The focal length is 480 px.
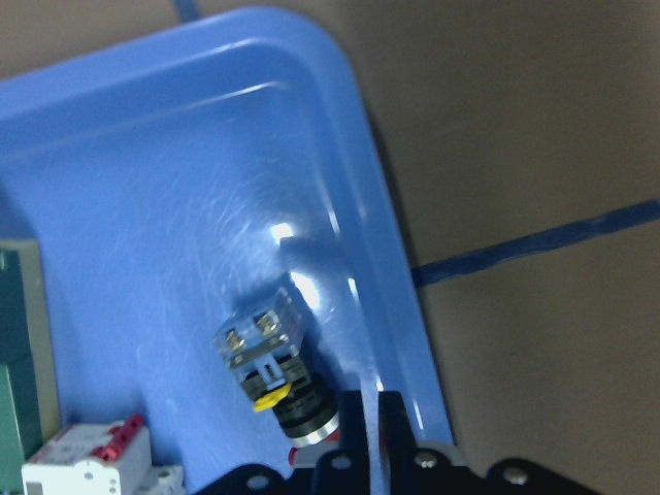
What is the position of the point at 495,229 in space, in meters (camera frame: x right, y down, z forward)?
(0.073, -0.008, 0.215)

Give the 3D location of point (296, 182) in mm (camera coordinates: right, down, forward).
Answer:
(-17, -28, 210)

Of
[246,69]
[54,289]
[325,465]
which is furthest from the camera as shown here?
[54,289]

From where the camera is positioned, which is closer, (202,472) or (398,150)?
(398,150)

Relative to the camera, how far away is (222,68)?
0.647 ft

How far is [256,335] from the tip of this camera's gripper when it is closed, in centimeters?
6.4

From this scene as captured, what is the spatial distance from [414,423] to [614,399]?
0.101 meters

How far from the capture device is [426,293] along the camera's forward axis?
22.1cm

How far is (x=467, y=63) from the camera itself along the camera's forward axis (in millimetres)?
201

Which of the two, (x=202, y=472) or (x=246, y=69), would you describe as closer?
(x=246, y=69)

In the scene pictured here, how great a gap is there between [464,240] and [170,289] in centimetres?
13.7

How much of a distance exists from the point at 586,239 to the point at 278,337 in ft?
0.473

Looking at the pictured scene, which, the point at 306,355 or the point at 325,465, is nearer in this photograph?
the point at 325,465

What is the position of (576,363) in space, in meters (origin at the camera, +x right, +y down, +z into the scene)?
(0.116, 0.056, 0.228)

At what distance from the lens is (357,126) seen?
0.196 metres

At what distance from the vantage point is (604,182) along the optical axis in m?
0.211

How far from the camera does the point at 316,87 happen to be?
0.645 ft

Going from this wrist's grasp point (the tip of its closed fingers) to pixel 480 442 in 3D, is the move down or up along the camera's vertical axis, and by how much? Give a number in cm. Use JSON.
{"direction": "down", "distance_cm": 3.9}

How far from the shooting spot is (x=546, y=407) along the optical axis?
0.232 meters

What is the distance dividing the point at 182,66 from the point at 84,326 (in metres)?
0.128

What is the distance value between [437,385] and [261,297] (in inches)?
3.49

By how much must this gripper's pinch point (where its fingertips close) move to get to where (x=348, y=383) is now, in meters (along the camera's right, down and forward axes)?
(-0.005, 0.007, 0.068)

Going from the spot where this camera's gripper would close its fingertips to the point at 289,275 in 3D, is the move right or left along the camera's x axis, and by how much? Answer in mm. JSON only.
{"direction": "left", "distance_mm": 33}

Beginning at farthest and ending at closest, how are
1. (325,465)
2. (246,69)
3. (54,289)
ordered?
(54,289) > (246,69) > (325,465)

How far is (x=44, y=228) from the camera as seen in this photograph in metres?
0.216

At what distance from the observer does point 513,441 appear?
23.6 cm

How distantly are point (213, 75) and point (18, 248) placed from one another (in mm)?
114
